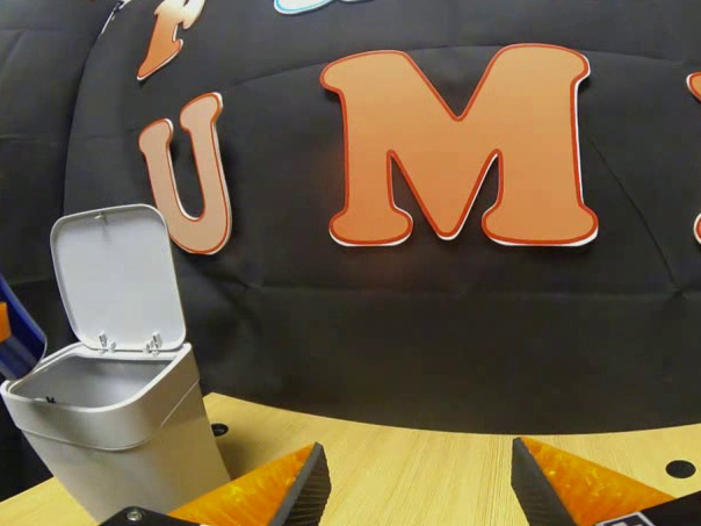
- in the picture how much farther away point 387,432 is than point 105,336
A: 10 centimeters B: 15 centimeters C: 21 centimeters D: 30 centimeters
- B
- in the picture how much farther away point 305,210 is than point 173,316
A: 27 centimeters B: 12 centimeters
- B
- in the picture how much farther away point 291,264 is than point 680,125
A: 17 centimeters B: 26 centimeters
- B
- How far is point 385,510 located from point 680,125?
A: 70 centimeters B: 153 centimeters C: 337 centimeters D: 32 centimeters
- A
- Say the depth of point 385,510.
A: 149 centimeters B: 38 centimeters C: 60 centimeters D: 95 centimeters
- B
